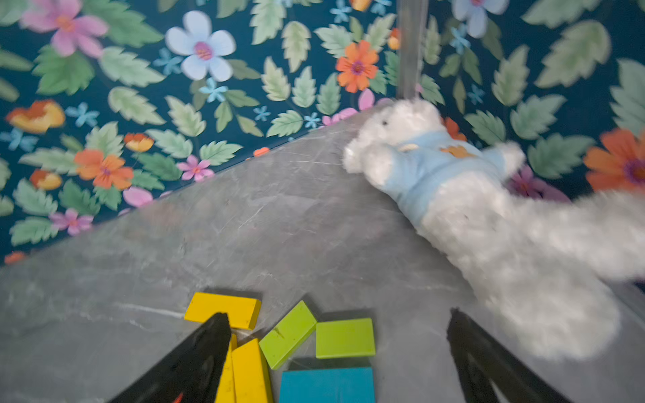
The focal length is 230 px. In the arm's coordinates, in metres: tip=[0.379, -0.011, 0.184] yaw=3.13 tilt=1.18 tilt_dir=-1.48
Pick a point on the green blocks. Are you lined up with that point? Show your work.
Green blocks: pixel (343, 338)
Where the gripper would land if lowered straight down: (367, 370)
Error right in the picture ≈ -0.022 m
Error up in the picture ≈ 0.026 m
Picture right, in the arm's axes = (cos(yaw), sin(yaw)) = (cos(3.13), sin(3.13)) = (-1.000, 0.012)
Picture up, in the arm's axes = (-sin(yaw), cos(yaw)) = (-0.012, -1.000)
Move = error right × picture right + error up × picture up = -0.022 × (-1.000, 0.012) + 0.026 × (-0.012, -1.000) = (0.022, -0.026) m
Target = tip + move = (0.379, -0.011) + (0.022, -0.026) = (0.401, -0.037) m
Distance to move = √(0.022² + (-0.026)²) = 0.034 m
Lined up (within 0.02 m)? 0.034 ≥ 0.02, so no
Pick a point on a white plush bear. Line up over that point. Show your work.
White plush bear: pixel (471, 209)
Where the gripper would land if lowered straight down: (367, 370)
Error right in the picture ≈ 0.104 m
Error up in the picture ≈ 0.094 m
Picture right, in the arm's axes = (cos(yaw), sin(yaw)) = (cos(3.13), sin(3.13)) = (-1.000, 0.012)
Picture up, in the arm's axes = (-sin(yaw), cos(yaw)) = (-0.012, -1.000)
Move = error right × picture right + error up × picture up = 0.104 × (-1.000, 0.012) + 0.094 × (-0.012, -1.000) = (-0.105, -0.093) m
Target = tip + move = (0.379, -0.011) + (-0.105, -0.093) = (0.274, -0.104) m
Distance to move = √((-0.105)² + (-0.093)²) = 0.140 m
Lined up before the move (within 0.02 m)? 0.140 ≥ 0.02, so no
